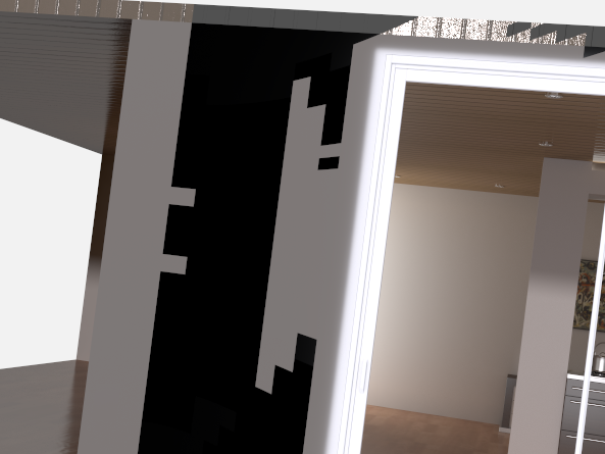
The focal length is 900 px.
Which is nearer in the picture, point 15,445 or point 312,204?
point 312,204

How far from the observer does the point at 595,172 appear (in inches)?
300

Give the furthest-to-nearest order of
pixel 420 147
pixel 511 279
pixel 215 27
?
pixel 511 279, pixel 420 147, pixel 215 27

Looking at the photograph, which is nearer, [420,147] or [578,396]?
[578,396]

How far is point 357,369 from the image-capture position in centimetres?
451

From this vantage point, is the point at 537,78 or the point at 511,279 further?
the point at 511,279

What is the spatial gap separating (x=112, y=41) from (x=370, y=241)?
212 cm

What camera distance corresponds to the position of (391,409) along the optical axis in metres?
10.6

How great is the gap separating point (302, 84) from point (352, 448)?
1869mm

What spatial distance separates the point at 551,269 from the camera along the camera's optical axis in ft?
25.1

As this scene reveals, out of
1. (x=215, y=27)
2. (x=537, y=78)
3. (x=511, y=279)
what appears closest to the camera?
(x=537, y=78)

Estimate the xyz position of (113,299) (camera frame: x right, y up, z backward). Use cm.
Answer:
(-101, -39, -483)

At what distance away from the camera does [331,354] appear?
453 cm

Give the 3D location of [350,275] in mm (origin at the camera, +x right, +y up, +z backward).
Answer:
(241, -247, -4542)

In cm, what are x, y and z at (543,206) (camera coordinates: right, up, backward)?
(205, 17, -770)

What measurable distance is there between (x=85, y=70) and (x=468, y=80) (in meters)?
3.12

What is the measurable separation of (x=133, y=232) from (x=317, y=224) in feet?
3.31

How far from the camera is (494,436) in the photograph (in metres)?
9.54

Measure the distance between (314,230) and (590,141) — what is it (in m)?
3.05

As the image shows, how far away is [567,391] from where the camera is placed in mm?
7452

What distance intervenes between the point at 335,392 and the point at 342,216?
2.90 ft

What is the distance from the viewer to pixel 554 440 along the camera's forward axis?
752 cm

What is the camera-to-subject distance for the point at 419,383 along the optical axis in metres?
10.7
